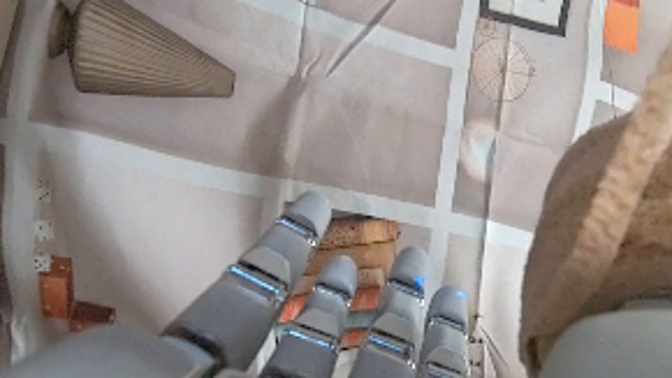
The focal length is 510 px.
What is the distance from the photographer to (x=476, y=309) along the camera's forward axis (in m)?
0.472

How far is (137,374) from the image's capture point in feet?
0.243

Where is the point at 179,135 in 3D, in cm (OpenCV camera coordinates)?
(-12.9, -3.7, 48.4)

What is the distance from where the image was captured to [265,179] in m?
0.489

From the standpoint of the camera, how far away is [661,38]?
21.85 inches

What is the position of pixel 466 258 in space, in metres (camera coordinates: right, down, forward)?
(0.126, 0.062, 0.478)

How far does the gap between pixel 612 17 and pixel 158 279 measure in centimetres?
51.3

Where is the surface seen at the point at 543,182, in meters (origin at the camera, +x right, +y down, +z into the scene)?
(0.211, -0.007, 0.506)

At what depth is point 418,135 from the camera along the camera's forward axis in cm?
49.6

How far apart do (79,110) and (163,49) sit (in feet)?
0.263

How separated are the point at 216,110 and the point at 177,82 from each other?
0.117 feet

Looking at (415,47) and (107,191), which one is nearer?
(107,191)

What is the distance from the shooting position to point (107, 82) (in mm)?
465

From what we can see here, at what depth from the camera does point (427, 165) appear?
19.29 inches

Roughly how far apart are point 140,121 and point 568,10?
42.7 centimetres

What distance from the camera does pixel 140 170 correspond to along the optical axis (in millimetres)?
466

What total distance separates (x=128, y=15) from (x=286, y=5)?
128mm

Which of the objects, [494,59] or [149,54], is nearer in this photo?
[149,54]

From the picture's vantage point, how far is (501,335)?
0.473 metres

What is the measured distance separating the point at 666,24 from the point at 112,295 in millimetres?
612
